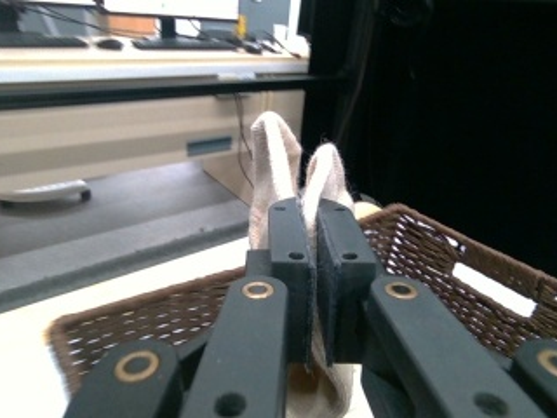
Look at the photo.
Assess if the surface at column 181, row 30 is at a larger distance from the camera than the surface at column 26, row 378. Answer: Yep.
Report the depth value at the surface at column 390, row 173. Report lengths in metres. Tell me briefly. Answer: Somewhere near 1.73 m.
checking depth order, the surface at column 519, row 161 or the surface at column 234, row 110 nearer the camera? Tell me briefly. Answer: The surface at column 519, row 161, I think.
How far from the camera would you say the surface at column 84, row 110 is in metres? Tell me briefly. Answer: Around 1.28 m.
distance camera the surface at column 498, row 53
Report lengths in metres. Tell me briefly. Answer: Somewhere near 1.26 m.
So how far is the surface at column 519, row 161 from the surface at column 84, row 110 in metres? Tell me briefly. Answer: Approximately 1.48 m.
